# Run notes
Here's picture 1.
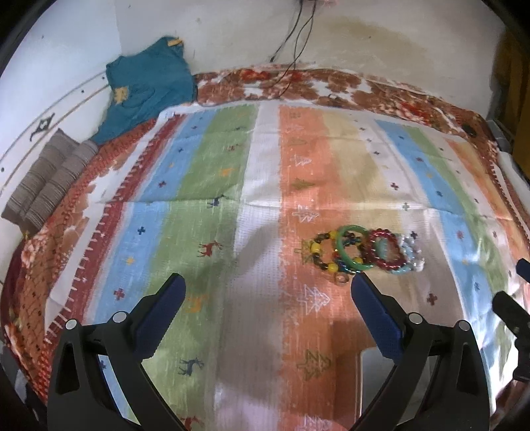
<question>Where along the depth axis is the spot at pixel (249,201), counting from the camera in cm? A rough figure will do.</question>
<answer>That's 32 centimeters.</answer>
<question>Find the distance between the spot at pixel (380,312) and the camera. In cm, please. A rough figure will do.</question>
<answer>Its depth is about 7 centimeters.</answer>
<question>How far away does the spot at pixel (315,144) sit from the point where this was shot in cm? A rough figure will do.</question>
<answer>43 centimeters from the camera.</answer>
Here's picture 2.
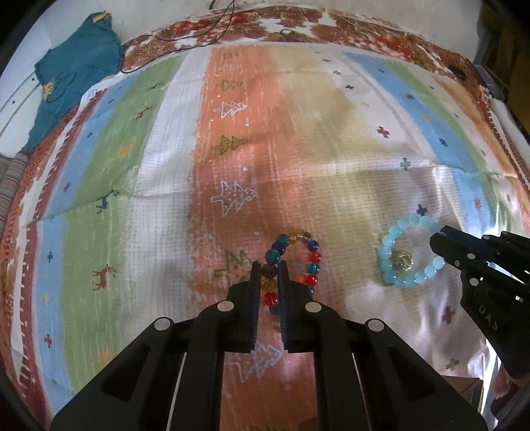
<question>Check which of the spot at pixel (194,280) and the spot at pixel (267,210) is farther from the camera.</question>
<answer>The spot at pixel (267,210) is farther.</answer>
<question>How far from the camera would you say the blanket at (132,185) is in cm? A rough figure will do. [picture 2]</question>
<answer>It's about 18 centimeters away.</answer>
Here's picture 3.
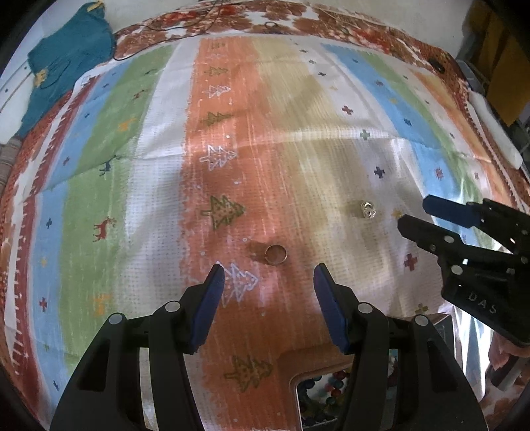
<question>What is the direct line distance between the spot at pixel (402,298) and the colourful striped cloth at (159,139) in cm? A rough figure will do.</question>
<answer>About 33 centimeters.</answer>
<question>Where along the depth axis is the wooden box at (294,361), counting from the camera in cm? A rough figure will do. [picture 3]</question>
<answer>The depth is 14 centimeters.</answer>
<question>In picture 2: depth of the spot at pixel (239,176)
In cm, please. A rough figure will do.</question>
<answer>Roughly 19 centimeters.</answer>
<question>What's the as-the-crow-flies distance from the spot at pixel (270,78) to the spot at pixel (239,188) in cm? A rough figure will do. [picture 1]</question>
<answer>It's about 62 centimeters.</answer>
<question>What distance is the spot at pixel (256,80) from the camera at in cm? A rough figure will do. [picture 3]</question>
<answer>It's about 27 centimeters away.</answer>
